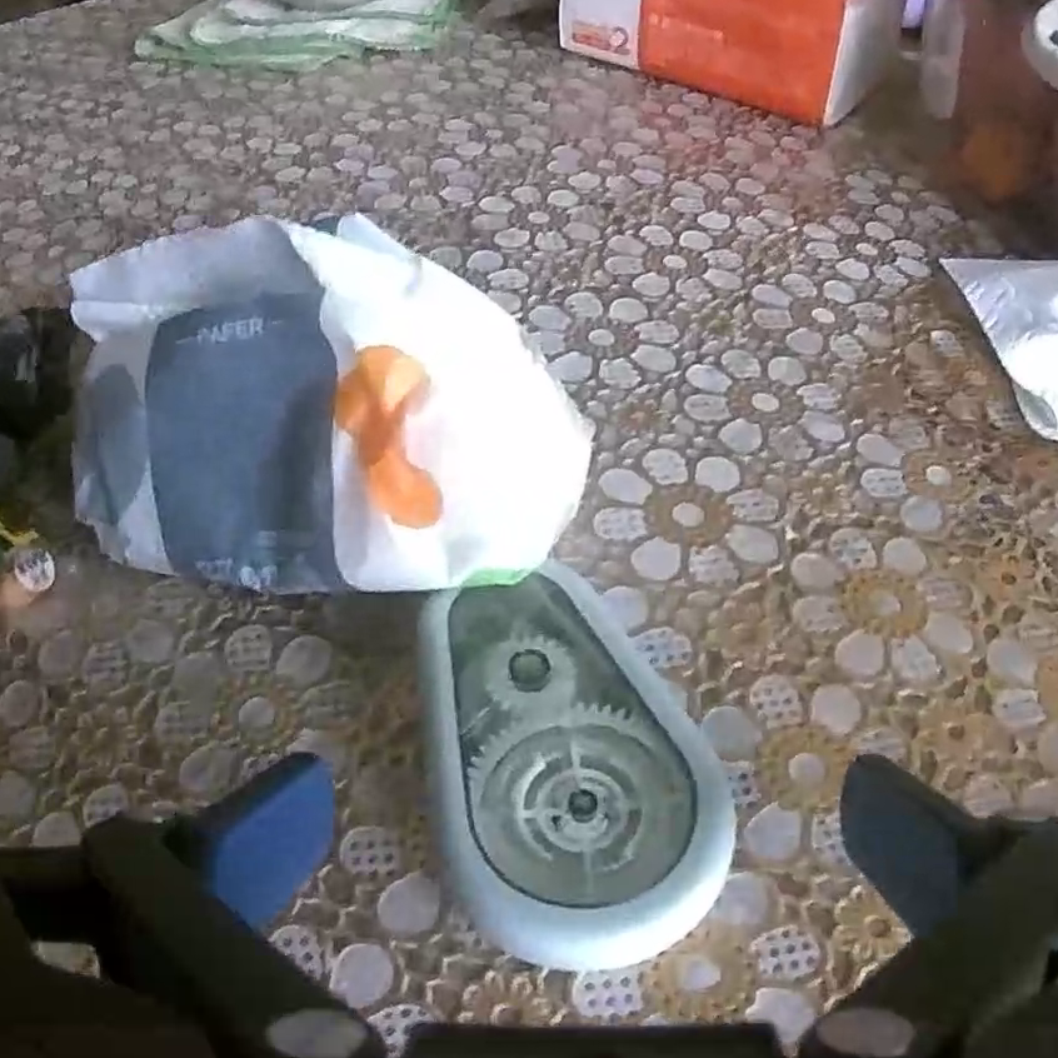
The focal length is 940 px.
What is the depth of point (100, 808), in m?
0.16
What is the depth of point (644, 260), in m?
0.28
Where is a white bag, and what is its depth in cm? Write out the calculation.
Location: (305, 409)
Edge pixels: (328, 232), (334, 589)
Apparent span = sqrt((334 - 328)**2 + (589 - 232)**2) = 357 px
True span ~ 6.8 cm
Depth = focal length * true span / apparent span = 940 * 6.8 / 357 = 17.9 cm
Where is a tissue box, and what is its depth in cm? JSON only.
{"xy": [778, 19], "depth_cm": 31.6}
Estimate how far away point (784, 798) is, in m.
0.17
